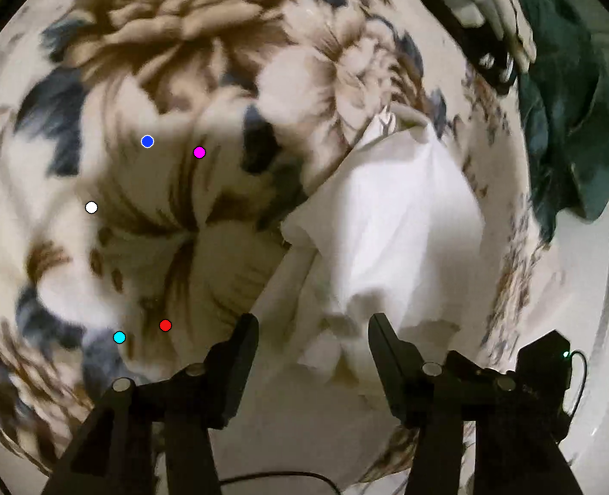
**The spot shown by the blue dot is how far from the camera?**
9.5cm

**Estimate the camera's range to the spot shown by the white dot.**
8.7cm

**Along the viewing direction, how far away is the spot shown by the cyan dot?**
10.0cm

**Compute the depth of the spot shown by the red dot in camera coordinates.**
11.2cm

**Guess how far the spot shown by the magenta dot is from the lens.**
10.9cm

